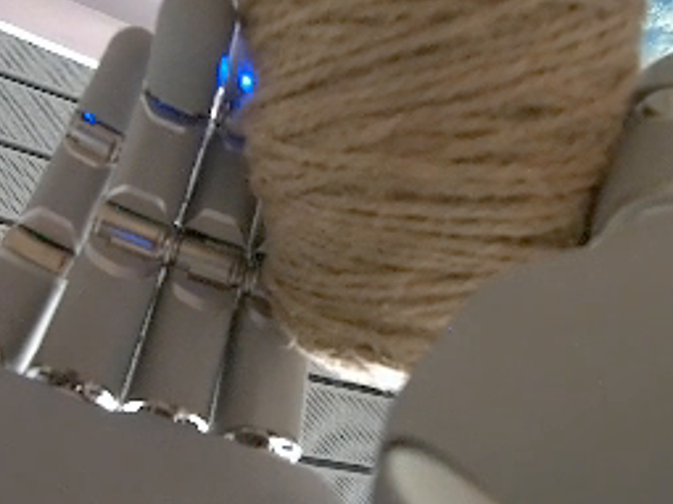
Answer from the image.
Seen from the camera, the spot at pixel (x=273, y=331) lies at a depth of 0.109 metres.
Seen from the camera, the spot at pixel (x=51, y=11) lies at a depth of 0.683 metres.
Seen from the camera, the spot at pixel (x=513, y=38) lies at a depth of 0.087 metres.
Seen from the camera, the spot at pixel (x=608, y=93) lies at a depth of 0.094 metres.
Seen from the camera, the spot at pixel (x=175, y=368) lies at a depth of 0.099 metres.
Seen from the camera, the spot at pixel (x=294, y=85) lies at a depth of 0.094 metres.
